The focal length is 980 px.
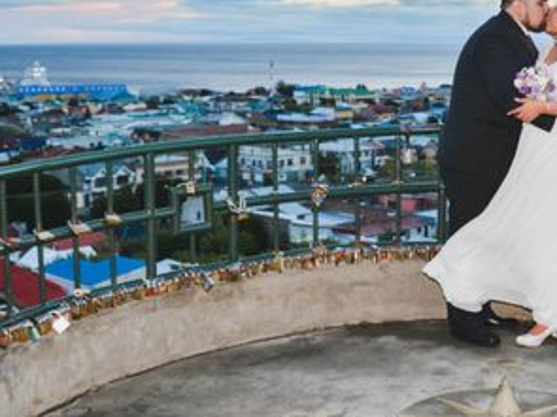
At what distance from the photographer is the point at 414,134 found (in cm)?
640

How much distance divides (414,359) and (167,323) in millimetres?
1440

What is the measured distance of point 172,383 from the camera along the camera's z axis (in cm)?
543

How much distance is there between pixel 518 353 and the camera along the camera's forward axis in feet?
18.8

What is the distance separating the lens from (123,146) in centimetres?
535

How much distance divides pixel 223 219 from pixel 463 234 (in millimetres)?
1489

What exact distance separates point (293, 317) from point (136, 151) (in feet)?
5.11

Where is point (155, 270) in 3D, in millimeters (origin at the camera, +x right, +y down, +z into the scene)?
(-707, 359, 5770)

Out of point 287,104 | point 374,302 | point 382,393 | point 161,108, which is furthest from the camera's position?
point 161,108

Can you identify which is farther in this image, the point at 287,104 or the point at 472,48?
the point at 287,104

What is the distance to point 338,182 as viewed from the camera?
646 cm

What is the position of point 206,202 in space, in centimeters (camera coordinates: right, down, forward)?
(-42, -3, 577)

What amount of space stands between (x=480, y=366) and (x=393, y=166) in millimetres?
1605

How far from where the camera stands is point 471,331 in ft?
19.4

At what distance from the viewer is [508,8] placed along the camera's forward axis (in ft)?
18.3

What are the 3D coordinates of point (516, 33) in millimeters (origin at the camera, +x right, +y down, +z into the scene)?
(1360, -1004, 5519)

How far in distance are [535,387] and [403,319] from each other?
55.8 inches

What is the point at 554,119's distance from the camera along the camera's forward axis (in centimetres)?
555

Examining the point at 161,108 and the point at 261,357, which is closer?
the point at 261,357

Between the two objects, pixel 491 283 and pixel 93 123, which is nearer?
pixel 491 283

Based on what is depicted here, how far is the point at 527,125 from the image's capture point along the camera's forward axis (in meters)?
5.71

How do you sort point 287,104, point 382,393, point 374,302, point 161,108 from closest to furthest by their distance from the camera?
point 382,393, point 374,302, point 287,104, point 161,108

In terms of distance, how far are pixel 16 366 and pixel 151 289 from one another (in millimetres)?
1024
